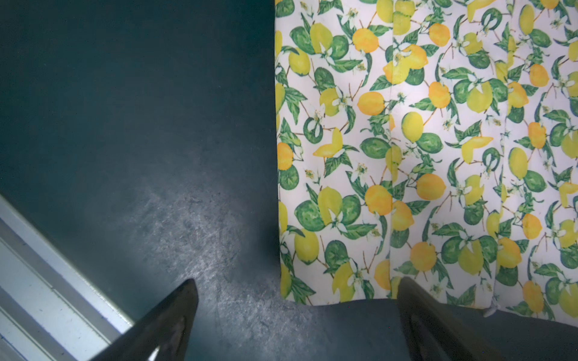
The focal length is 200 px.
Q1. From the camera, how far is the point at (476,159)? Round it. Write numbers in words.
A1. Eighteen centimetres.

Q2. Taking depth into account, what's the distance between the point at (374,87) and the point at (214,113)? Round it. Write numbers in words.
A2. Fourteen centimetres.

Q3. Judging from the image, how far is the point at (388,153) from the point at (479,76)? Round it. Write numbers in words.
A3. Eleven centimetres.

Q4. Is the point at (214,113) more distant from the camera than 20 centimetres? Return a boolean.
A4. False

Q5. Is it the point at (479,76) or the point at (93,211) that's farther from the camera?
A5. The point at (479,76).

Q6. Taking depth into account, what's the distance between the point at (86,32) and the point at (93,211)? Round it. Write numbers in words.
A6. Thirteen centimetres.

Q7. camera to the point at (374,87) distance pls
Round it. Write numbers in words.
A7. Eighteen centimetres.

